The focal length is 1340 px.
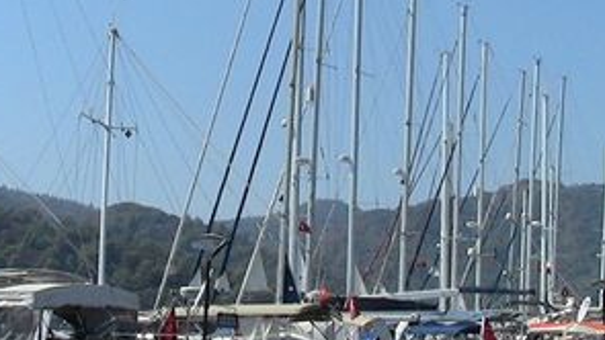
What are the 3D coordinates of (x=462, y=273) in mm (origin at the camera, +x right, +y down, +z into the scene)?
(8378, 5464, 71447)

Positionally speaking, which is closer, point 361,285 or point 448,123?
point 361,285

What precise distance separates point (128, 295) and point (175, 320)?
16.8 feet

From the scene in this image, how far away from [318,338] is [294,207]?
4632mm

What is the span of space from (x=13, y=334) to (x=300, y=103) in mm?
14382

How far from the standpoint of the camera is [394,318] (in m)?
40.8

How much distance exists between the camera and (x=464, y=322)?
43111 mm

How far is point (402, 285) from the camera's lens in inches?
2149

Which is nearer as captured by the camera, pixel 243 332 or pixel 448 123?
pixel 243 332

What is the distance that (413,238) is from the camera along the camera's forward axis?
57996 millimetres

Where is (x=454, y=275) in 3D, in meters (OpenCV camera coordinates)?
(6.18, 4.33, 55.55)

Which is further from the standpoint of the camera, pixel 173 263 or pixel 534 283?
pixel 534 283

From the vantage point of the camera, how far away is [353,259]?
4761 centimetres

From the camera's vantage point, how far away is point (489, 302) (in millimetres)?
66166

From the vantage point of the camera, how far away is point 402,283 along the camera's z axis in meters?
54.7

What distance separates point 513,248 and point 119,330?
45.2 m

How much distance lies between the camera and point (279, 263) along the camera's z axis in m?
39.8

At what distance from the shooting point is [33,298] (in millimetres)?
30207

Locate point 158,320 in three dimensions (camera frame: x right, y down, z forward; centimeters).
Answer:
(-423, 445, 3918)

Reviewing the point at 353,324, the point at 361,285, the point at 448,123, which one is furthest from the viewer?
the point at 448,123

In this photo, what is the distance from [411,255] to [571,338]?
24.0 meters

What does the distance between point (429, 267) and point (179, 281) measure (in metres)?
16.7

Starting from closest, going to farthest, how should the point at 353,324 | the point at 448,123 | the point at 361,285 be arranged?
the point at 353,324, the point at 361,285, the point at 448,123
